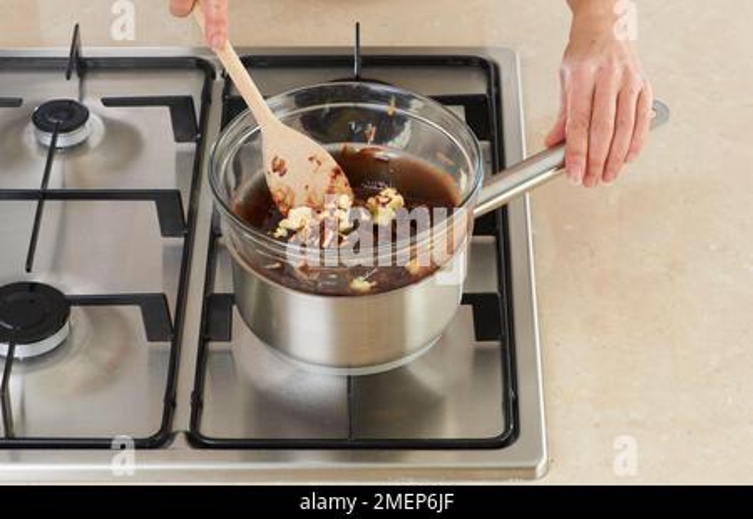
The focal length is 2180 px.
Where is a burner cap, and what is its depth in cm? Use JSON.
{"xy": [64, 119], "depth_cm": 181.6}
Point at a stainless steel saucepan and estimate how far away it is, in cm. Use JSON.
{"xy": [402, 303], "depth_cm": 158.5}
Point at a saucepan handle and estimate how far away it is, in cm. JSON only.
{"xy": [536, 173], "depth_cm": 162.2}
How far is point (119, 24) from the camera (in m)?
1.934
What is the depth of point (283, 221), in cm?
162.3
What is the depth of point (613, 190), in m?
1.793
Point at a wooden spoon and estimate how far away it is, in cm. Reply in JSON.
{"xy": [285, 146], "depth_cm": 165.8}
